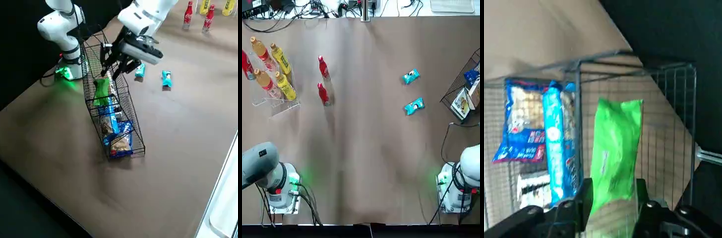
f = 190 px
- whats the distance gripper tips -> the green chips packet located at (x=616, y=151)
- 4.0 cm
